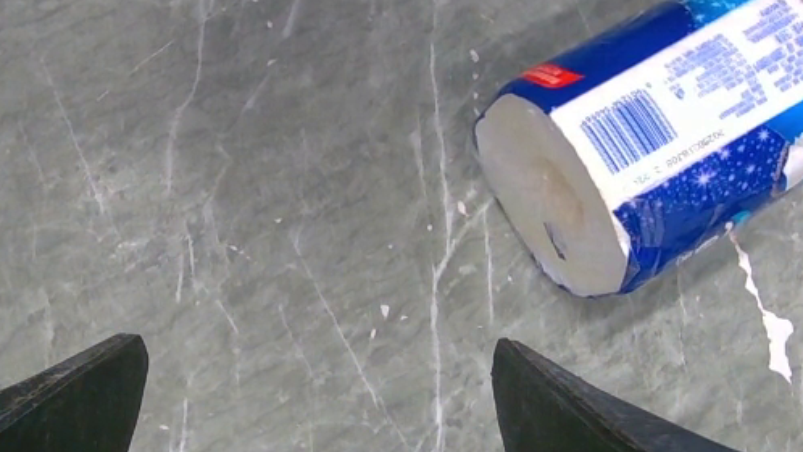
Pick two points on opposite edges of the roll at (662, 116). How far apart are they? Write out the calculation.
Physical size ~ 9.2 cm
Edge pixels: (610, 31), (730, 226)
Size in pixels = sqrt((730 - 610)**2 + (226 - 31)**2) = 229 px
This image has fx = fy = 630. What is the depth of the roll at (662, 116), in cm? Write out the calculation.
Depth = focal length * physical size / size in pixels = 630 * 9.2 / 229 = 25.3 cm
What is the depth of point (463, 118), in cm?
33.6
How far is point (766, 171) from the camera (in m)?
0.240
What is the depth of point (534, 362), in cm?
13.2
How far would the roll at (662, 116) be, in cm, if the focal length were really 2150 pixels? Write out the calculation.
Depth = focal length * physical size / size in pixels = 2150 * 9.2 / 229 = 86.4 cm
